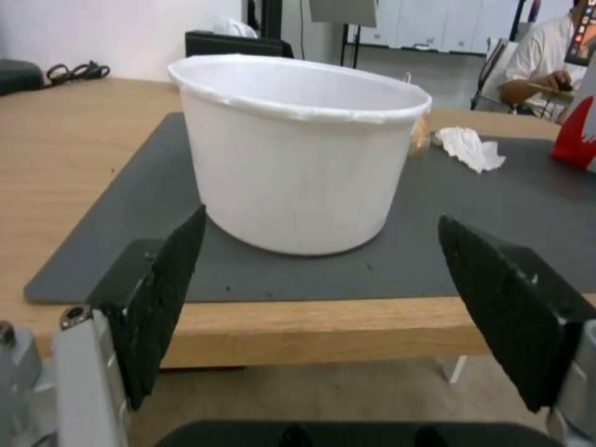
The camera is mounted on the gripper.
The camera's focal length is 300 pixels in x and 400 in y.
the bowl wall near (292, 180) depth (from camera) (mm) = 208
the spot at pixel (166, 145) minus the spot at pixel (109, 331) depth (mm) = 331
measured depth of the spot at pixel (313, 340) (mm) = 204
